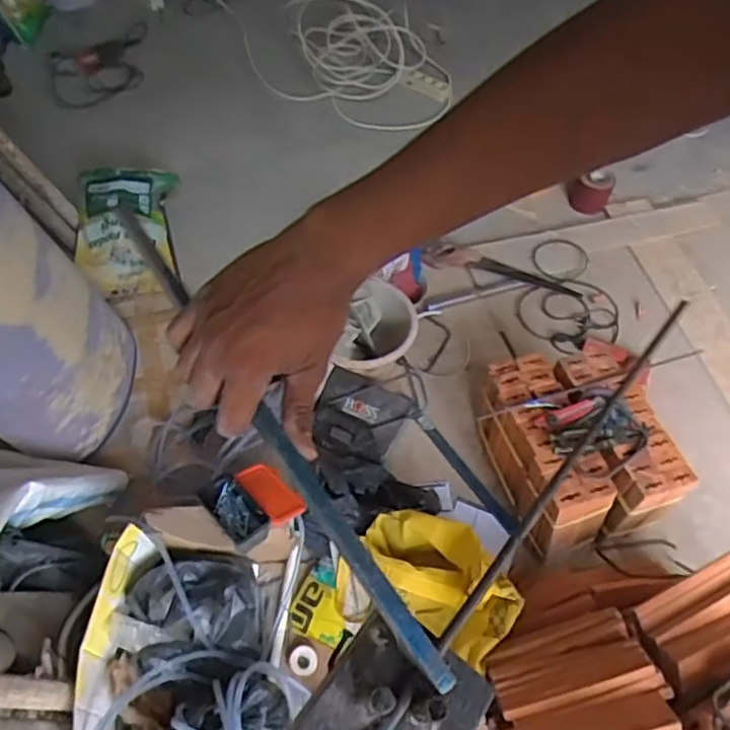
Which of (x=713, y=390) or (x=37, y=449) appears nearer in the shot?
(x=37, y=449)

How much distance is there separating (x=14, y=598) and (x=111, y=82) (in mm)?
1749

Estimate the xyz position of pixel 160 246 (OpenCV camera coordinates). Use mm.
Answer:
(-543, -314, 1771)

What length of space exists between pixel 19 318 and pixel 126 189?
64.3 centimetres

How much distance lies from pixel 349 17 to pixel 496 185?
2.123 meters

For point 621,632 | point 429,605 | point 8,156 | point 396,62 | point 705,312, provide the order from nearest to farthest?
point 621,632
point 429,605
point 8,156
point 705,312
point 396,62

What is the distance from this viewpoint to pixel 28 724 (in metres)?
0.948

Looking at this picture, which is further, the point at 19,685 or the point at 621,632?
the point at 621,632

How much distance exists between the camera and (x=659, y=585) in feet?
4.131

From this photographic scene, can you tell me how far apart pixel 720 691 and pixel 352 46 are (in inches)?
82.56

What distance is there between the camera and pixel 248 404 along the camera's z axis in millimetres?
400

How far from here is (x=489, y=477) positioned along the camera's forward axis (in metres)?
1.505

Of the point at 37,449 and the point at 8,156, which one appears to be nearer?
the point at 37,449

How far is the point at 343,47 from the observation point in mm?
2282

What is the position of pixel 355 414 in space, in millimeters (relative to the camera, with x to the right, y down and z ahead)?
(-22, 110, 1489)

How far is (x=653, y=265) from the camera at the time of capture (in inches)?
74.54

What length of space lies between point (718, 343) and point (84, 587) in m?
1.533

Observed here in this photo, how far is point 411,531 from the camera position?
4.184ft

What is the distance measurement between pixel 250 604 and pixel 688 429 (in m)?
1.080

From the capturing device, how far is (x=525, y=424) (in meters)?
1.306

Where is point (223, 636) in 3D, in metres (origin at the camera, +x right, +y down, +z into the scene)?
(-0.235, 0.451, 1.108)

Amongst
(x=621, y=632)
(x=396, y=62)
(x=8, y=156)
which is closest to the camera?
(x=621, y=632)

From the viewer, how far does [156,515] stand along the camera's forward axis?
1215mm
